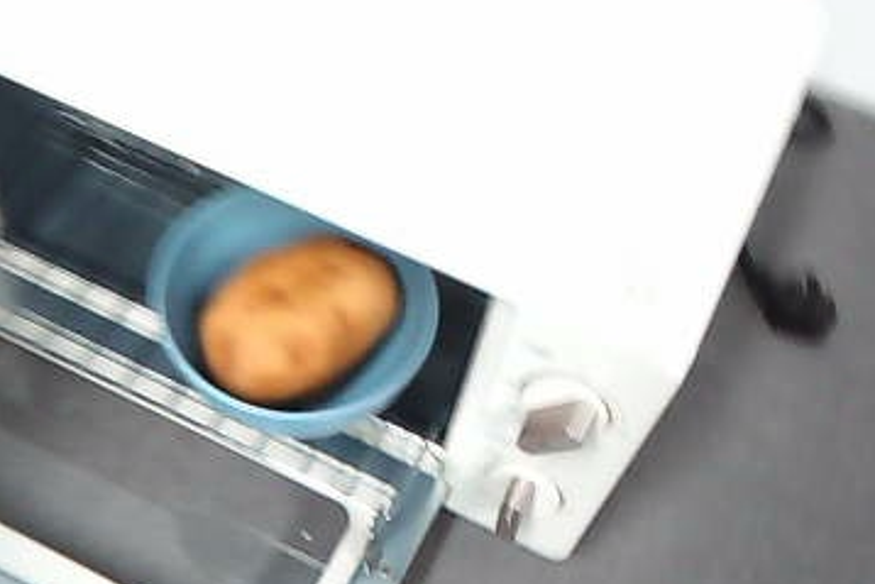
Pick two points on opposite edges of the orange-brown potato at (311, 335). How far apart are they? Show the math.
Actual size ≈ 6.4 cm
Endpoints: (250, 262), (346, 376)
Apparent size = sqrt((346 - 250)^2 + (376 - 262)^2) = 149 px
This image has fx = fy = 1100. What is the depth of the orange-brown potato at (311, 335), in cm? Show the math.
Distance = focal length * actual size / apparent size = 1100 * 6.4 / 149 = 47.2 cm
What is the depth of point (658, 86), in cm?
43.9
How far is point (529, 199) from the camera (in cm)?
40.7
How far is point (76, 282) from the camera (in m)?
0.576
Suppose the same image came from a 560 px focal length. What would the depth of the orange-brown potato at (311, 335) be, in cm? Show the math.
Distance = focal length * actual size / apparent size = 560 * 6.4 / 149 = 24.1 cm
